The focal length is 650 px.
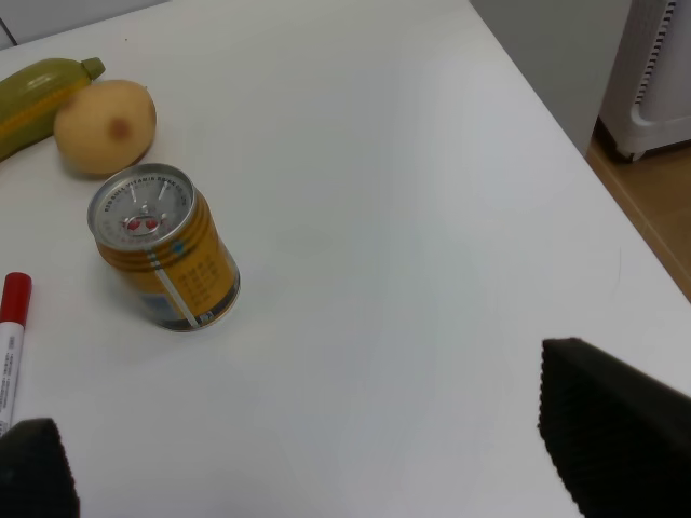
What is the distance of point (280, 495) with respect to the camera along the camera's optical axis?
0.307 m

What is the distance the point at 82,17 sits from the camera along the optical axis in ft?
1.889

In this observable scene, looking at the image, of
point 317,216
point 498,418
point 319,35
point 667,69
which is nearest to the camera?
point 498,418

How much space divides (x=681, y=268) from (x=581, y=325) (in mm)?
862

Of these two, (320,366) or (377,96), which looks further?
(377,96)

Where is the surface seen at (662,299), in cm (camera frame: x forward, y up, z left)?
(35.1, -1.9, -17.0)

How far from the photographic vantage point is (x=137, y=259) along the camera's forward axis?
31.3 centimetres

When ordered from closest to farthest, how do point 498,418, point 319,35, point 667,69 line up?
point 498,418, point 319,35, point 667,69

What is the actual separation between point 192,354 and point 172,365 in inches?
0.48

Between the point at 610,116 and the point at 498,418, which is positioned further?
the point at 610,116

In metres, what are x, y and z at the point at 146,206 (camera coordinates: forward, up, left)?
(0.325, 0.028, 0.098)

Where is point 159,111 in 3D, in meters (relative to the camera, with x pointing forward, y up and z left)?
(0.501, 0.116, 0.141)

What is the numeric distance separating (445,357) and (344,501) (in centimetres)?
9.0

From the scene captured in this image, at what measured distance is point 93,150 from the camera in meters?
0.433

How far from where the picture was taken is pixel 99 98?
43.4 centimetres

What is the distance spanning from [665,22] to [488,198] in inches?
30.07

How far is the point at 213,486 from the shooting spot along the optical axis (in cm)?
31.4

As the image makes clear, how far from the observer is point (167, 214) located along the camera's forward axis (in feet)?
1.048

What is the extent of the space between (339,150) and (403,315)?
14.5 cm

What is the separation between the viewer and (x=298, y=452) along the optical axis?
320 millimetres

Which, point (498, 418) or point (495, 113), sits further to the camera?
point (495, 113)

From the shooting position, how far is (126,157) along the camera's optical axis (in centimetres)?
44.7

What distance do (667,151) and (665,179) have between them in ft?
0.248
